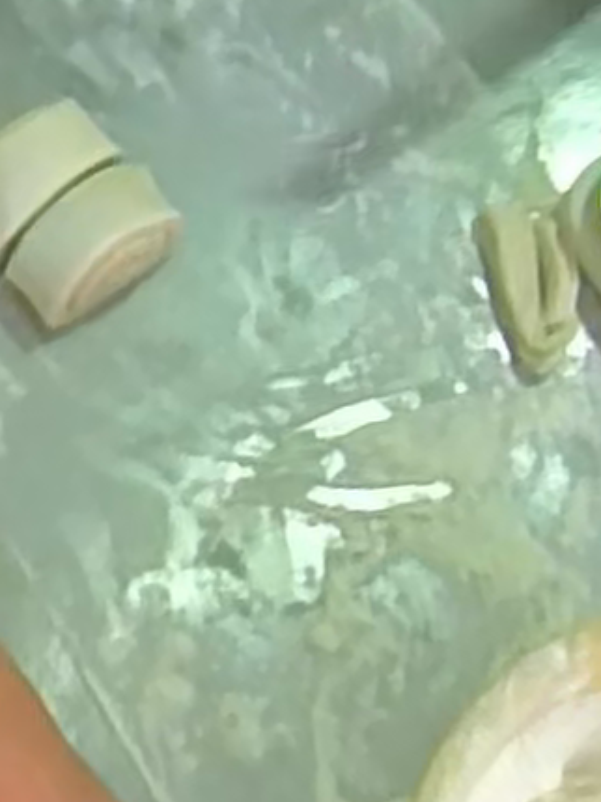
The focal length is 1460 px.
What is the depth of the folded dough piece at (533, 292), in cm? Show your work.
Edge pixels: (512, 202), (555, 371)
Actual span ≈ 6.8 cm
Span in pixels = √((555 - 512)² + (371 - 202)²) = 174 px
Distance from the camera = focal length · actual span / span in pixels = 1460 · 6.8 / 174 = 57.1 cm
